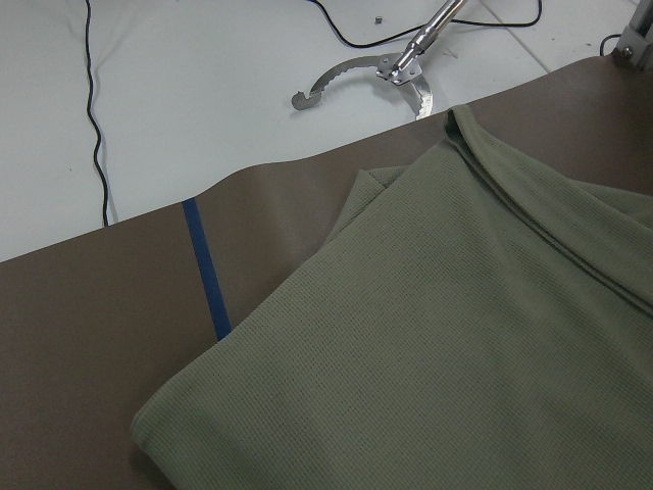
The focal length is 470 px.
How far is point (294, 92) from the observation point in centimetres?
55.7

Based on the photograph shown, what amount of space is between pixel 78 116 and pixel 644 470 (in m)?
0.625

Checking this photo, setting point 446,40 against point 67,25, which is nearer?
point 446,40

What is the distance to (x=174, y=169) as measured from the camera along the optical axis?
512 millimetres

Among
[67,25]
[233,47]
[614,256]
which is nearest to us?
[614,256]

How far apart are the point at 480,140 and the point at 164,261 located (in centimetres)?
24.5

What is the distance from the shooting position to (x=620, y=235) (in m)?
0.306

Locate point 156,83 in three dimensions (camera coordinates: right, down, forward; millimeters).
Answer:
(-210, -203, 586)

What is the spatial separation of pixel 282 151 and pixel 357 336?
28.1 centimetres

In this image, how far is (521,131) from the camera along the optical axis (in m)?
0.362

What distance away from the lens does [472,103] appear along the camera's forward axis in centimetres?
38.1

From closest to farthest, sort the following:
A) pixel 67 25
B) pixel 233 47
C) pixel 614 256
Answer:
pixel 614 256 < pixel 233 47 < pixel 67 25

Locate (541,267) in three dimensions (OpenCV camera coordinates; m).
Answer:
(0.137, 0.013, 0.303)

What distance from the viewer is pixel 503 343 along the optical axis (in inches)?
11.04

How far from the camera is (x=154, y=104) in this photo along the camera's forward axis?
22.32 inches

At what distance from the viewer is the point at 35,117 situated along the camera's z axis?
22.55 inches

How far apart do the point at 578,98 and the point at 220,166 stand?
0.341 m

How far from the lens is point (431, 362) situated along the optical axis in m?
0.278

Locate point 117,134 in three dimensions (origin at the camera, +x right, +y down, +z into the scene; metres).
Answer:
(-0.241, -0.131, 0.546)

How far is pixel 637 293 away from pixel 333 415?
0.198 meters

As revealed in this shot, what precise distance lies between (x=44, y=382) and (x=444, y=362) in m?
0.246

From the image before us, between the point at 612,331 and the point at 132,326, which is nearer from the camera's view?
the point at 612,331

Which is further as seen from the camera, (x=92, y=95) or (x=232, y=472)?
(x=92, y=95)
